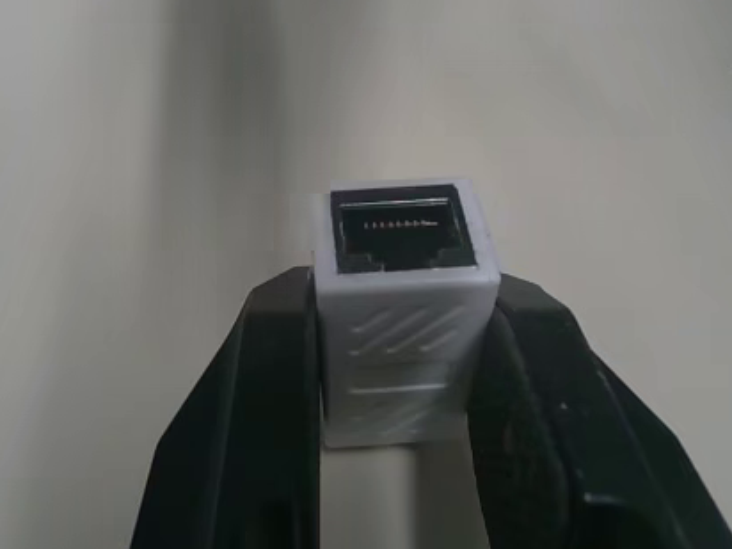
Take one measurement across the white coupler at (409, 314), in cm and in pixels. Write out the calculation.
Real size ≈ 2.0 cm
Edges: (319, 319), (493, 310)
Size in the image = √((493 − 319)² + (319 − 310)²) = 174 px
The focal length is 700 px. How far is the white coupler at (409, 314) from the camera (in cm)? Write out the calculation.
Distance from the camera = focal length × real size / size in the image = 700 × 2.0 / 174 = 8.0 cm
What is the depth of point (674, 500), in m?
0.060
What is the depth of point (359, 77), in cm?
13.5
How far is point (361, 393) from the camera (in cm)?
8.8
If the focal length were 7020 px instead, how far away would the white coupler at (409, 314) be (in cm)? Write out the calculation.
Distance from the camera = focal length × real size / size in the image = 7020 × 2.0 / 174 = 80.7 cm
